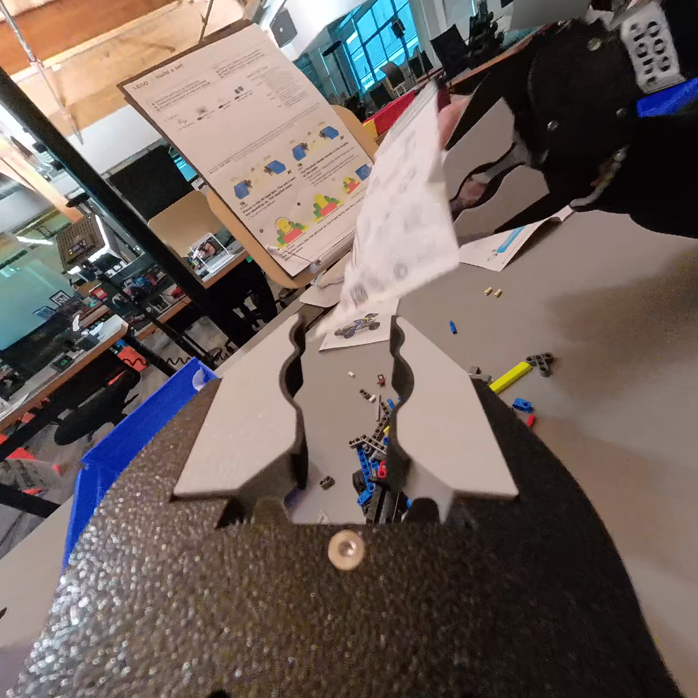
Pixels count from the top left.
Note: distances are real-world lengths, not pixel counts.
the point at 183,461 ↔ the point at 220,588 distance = 3.2 centimetres.
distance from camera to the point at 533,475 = 6.6 centimetres.
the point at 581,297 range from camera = 32.5 centimetres.
